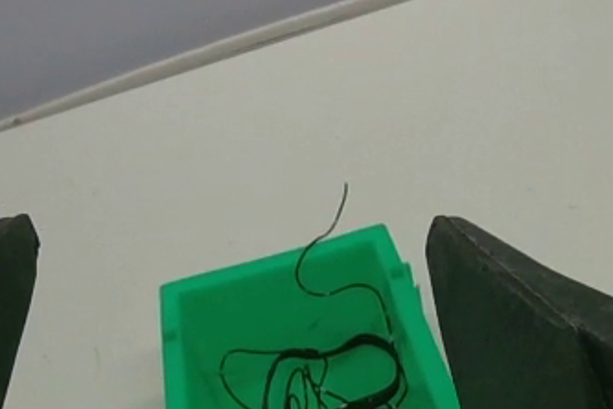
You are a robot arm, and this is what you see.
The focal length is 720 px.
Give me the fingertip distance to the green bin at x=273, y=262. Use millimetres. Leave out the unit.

212

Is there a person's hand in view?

No, no hand is visible.

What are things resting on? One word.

Table

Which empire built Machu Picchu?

Machu Picchu was built by the Inca Empire in the 15th century.

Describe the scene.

A green open-topped container holding a tangle of dark wire or cable sits on a pale, flat surface. One thin strand sticks out over the container's edge. Two dark gripper fingers are visible at the left and right sides of the view.

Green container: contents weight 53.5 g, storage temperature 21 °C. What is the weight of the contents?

53.5 g

